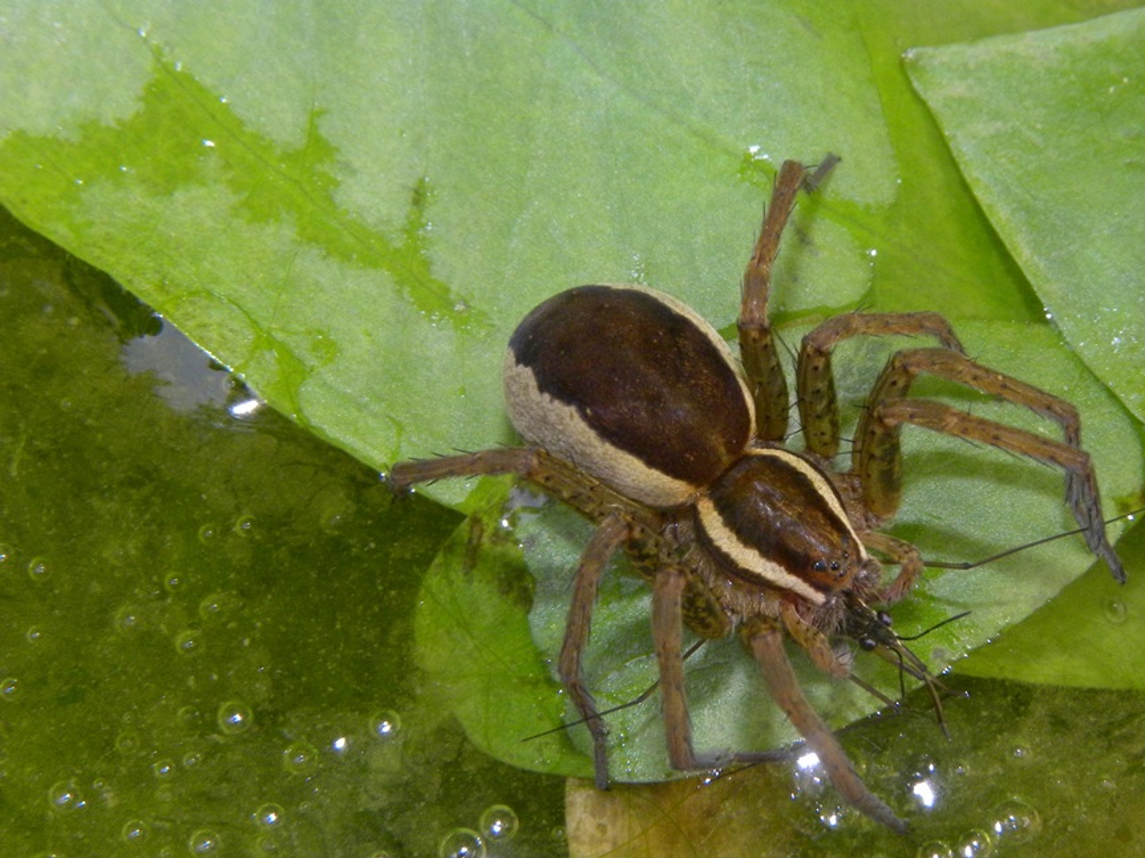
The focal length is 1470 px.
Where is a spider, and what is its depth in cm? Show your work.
Pixel: (741, 484)
Endpoints: (508, 407), (1123, 575)
Size in pixels = √((1123 - 508)² + (575 - 407)²) = 638 px
Real size ≈ 3.3 cm
Distance = focal length · real size / size in pixels = 1470 · 3.3 / 638 = 7.6 cm
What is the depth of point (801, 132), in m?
0.079
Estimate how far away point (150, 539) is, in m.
0.086
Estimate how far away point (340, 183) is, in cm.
7.6
